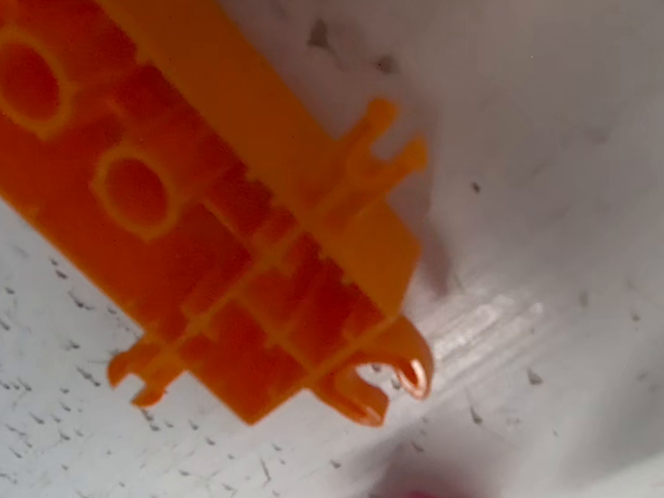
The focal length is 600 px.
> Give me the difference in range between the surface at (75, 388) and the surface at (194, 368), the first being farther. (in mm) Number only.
46
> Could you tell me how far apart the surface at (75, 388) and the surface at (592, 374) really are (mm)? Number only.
106
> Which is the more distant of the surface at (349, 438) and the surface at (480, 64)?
surface at (349, 438)
